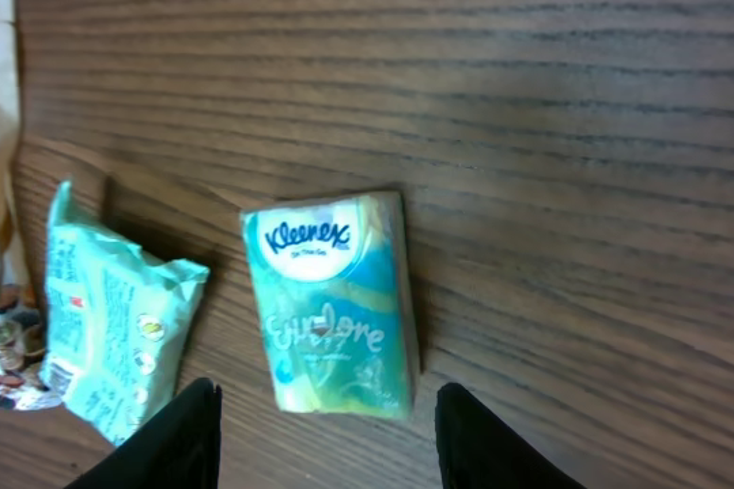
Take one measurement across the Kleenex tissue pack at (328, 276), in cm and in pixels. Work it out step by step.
True size ≈ 7.0 cm
Endpoints: (320, 198), (343, 412)
Size in pixels = sqrt((343 - 320)^2 + (412 - 198)^2) = 215 px
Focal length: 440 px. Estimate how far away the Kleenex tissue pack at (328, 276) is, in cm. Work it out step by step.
Distance from the camera = focal length * true size / size in pixels = 440 * 7.0 / 215 = 14.3 cm
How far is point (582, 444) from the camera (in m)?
0.150
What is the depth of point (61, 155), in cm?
21.1
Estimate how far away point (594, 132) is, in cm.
13.0
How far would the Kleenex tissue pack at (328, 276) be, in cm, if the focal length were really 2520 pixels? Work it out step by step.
Distance from the camera = focal length * true size / size in pixels = 2520 * 7.0 / 215 = 82.0 cm
